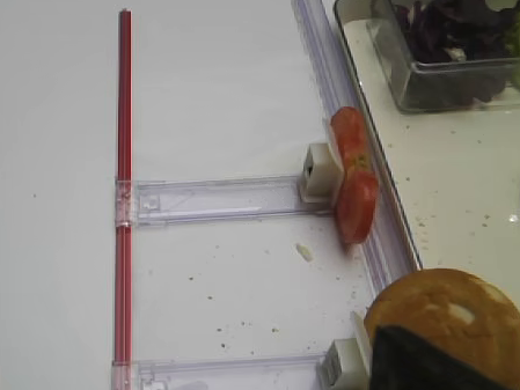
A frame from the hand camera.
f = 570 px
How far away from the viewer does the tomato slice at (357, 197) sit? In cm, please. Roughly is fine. 35 centimetres
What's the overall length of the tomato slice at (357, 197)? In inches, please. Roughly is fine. 2 inches
